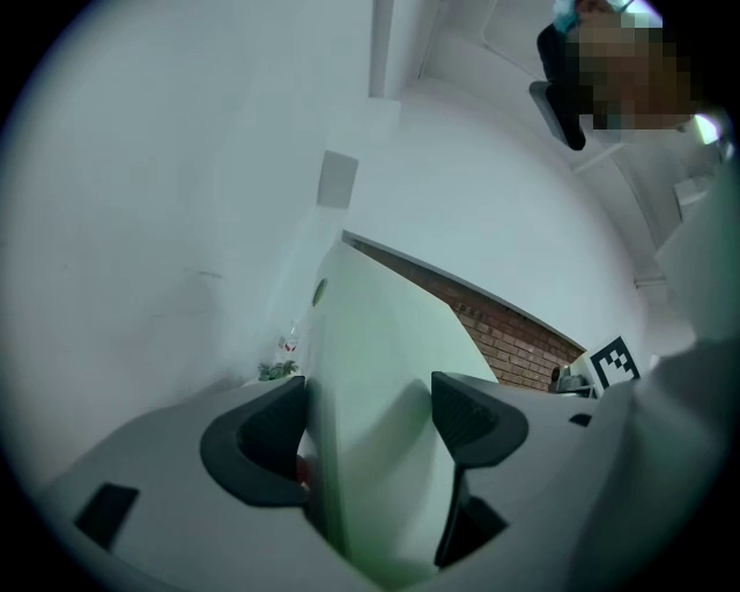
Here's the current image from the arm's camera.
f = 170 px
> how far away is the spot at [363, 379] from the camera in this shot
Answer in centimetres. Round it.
9
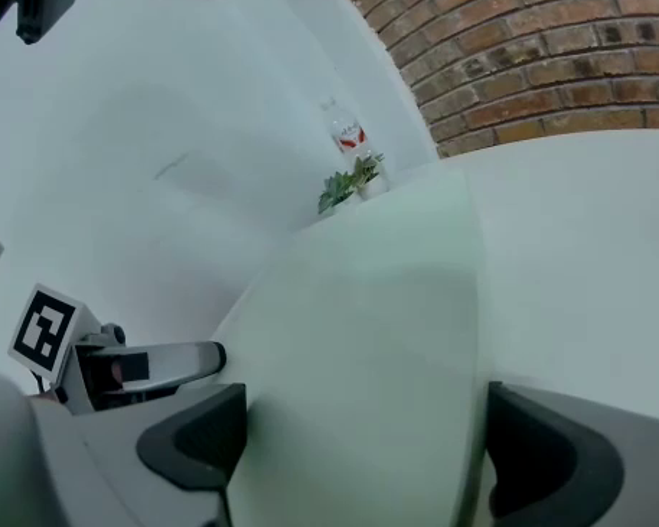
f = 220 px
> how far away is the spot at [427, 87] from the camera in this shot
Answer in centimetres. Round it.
50
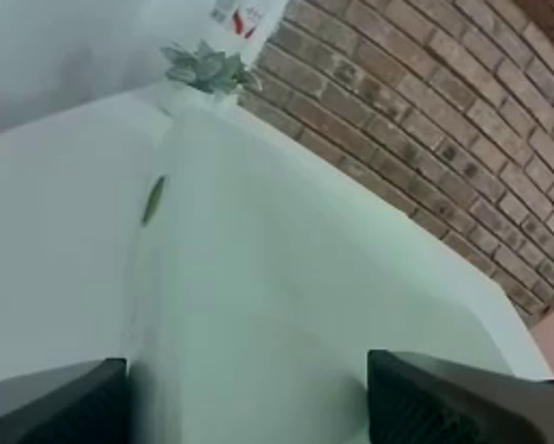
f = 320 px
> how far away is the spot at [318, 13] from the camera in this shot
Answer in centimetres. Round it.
66
